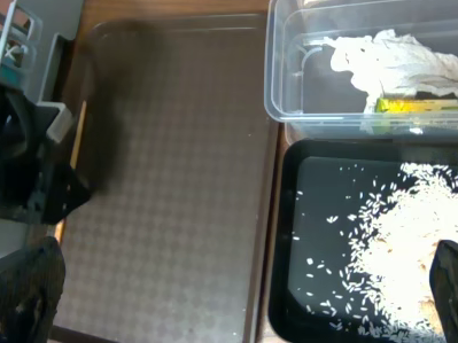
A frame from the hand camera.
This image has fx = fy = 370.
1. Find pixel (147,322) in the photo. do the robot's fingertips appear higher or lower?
higher
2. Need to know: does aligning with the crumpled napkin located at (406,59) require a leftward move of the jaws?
no
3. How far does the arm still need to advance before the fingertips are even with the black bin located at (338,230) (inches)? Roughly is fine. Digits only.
9
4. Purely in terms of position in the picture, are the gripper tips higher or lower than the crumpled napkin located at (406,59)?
lower
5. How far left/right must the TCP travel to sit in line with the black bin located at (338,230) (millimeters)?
right 95
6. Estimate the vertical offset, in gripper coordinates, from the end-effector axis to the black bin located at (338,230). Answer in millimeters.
down 171
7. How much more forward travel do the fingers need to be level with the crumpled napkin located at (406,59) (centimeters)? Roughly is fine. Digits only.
30
